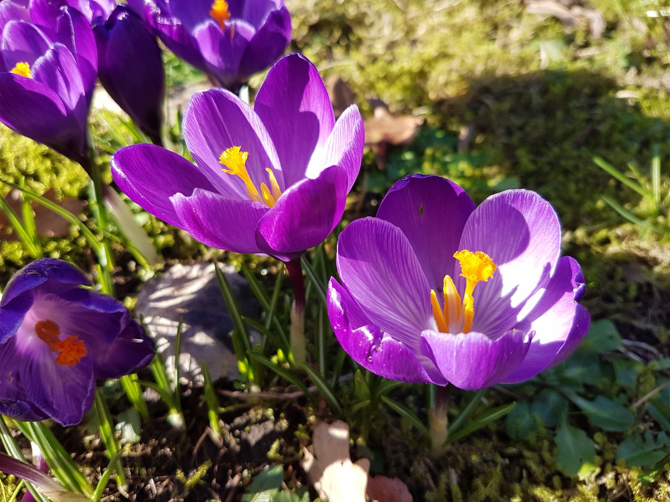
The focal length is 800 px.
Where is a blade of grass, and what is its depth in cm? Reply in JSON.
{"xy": [109, 437], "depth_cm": 24.2}
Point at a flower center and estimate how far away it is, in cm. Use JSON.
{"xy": [452, 299], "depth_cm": 22.6}
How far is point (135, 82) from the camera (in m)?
0.261
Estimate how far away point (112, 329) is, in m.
0.236
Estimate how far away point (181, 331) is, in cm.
28.3
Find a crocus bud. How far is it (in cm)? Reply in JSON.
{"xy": [132, 68], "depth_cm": 25.7}
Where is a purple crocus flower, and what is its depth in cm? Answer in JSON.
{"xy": [456, 288], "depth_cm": 23.6}
